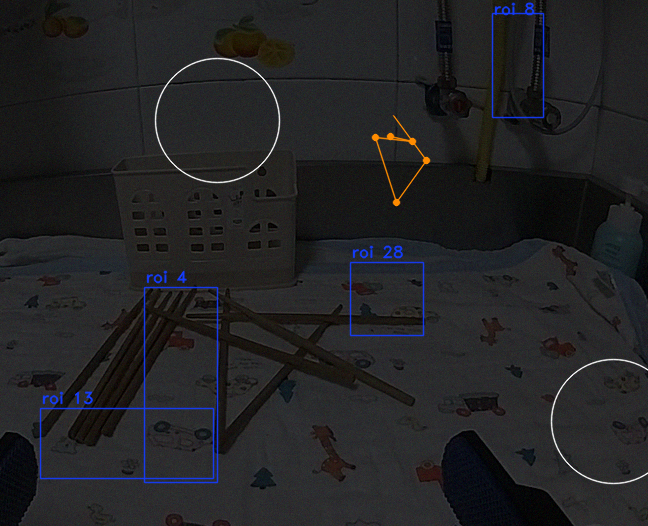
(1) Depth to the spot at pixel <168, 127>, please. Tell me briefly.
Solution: I'd say 60.6 cm.
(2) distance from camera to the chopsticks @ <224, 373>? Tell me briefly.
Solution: It's roughly 41.1 cm from the lens.
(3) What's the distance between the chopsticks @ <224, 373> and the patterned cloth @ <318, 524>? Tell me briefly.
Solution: 17.0 cm
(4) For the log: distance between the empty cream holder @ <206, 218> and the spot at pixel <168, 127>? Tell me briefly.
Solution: Close to 17.6 cm.
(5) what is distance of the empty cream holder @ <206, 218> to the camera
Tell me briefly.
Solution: Estimated at 51.3 cm.
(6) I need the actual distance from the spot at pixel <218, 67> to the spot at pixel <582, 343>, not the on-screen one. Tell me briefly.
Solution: 52.9 cm
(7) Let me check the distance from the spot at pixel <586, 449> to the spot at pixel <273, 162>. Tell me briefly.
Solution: approx 43.2 cm
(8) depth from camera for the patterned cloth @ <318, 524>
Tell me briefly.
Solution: Somewhere near 28.0 cm.
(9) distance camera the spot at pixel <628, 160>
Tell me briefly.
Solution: The camera is 60.1 cm from the spot at pixel <628, 160>.
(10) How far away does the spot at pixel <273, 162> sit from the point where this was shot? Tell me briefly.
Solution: I'd estimate 55.8 cm.
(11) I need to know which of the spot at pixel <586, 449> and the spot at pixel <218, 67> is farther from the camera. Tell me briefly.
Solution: Farther: the spot at pixel <218, 67>
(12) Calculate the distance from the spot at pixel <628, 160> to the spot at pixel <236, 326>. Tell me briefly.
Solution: About 57.4 cm.
